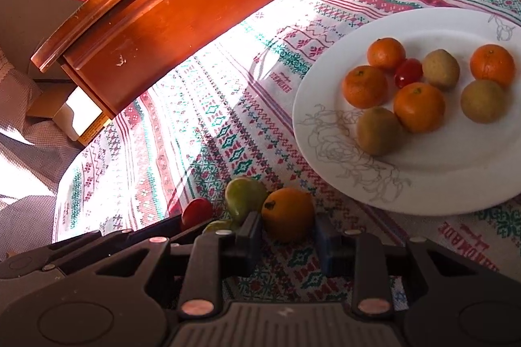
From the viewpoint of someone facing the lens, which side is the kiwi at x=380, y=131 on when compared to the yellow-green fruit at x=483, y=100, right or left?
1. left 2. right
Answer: 2
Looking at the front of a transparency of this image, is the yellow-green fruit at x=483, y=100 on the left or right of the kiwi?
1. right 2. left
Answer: 1
